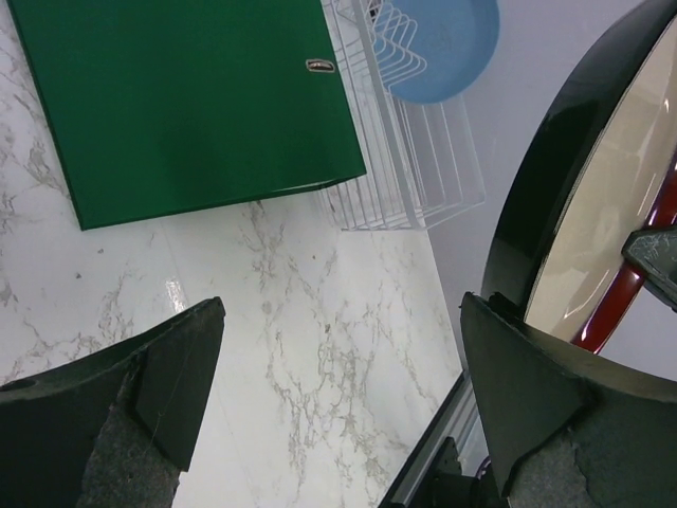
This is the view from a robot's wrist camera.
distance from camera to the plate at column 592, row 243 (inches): 8.6
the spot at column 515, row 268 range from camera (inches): 4.6
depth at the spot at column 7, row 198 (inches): 9.6
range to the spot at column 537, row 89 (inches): 26.8
